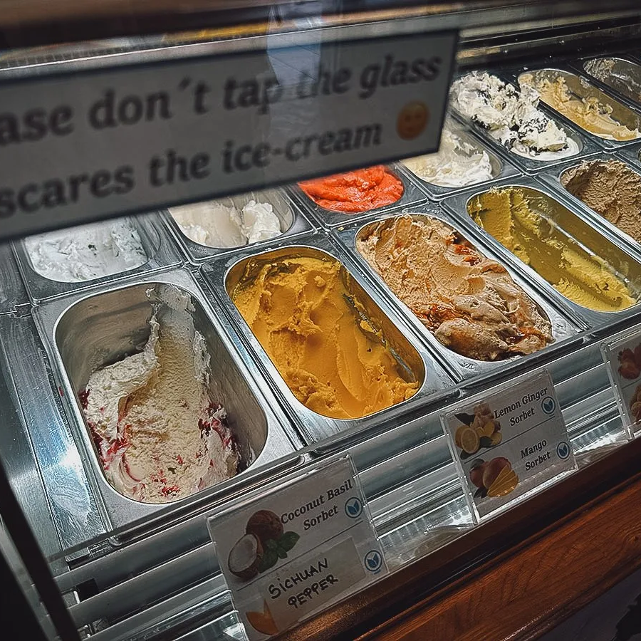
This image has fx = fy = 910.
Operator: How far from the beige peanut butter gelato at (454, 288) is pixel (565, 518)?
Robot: 28.3 cm
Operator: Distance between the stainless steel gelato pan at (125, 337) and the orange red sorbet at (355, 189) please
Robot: 34.1 cm
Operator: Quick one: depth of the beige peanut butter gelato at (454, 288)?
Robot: 104.9 cm
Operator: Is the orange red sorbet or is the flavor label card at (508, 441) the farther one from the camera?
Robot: The orange red sorbet
